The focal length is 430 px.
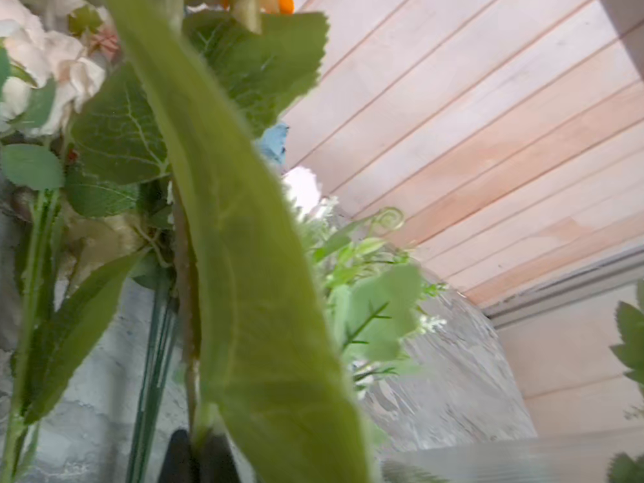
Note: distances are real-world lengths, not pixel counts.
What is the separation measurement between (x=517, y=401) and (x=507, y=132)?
410 millimetres

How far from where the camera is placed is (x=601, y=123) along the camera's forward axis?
652 mm

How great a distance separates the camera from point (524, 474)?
0.368 metres

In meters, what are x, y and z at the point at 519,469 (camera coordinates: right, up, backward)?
(0.128, -0.146, -0.369)

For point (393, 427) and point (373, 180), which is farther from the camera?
point (373, 180)

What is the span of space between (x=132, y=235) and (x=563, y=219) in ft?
2.370

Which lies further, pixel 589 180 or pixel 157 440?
pixel 589 180

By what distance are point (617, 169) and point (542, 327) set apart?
32.0 centimetres

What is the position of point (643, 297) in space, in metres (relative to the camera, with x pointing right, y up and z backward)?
(0.202, -0.031, -0.365)

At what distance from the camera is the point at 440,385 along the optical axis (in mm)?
617

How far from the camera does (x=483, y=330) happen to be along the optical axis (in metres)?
0.851

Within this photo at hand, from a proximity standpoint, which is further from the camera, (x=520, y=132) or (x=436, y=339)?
(x=436, y=339)

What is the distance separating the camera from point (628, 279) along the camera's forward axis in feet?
2.895

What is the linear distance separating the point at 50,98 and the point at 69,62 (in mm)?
25

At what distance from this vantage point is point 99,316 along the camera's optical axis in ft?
0.592

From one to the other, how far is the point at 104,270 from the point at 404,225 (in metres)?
0.585

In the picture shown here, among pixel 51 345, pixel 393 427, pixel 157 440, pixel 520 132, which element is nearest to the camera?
pixel 51 345

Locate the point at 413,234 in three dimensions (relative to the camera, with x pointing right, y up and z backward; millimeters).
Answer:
(131, 14, -761)

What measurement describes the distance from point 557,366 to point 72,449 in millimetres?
866

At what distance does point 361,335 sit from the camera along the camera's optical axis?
9.88 inches

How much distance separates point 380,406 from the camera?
486 mm

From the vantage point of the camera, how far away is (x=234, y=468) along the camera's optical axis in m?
0.083

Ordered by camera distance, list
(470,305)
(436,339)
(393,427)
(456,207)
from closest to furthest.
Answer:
1. (393,427)
2. (436,339)
3. (456,207)
4. (470,305)
